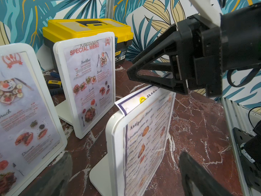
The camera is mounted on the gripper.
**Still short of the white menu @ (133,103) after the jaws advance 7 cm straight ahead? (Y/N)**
N

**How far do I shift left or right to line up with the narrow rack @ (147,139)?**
Right by 0.033 m

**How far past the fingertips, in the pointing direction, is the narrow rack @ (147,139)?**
0.067 m

